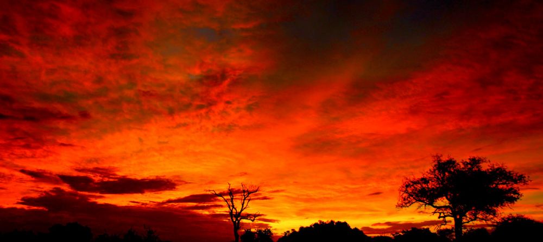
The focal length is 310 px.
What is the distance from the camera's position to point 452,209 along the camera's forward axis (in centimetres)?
4109

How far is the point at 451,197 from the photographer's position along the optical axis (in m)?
41.4

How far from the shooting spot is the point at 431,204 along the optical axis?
43.0m

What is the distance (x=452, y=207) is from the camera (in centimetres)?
4112

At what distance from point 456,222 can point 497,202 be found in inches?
214

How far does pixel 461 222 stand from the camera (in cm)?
4041

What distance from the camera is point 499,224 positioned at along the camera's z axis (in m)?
33.6

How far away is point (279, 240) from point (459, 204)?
2568 cm

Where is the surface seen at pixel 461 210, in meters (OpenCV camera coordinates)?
(25.14, 11.80, 40.50)

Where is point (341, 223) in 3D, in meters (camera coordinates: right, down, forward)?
(9.84, 14.36, 42.78)

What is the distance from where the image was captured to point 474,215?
40.4 metres

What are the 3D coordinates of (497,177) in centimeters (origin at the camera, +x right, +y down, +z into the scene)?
(2913, 720, 3938)

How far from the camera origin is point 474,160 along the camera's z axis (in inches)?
1618

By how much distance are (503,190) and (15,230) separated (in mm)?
87451

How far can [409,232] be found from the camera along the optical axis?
3400 centimetres
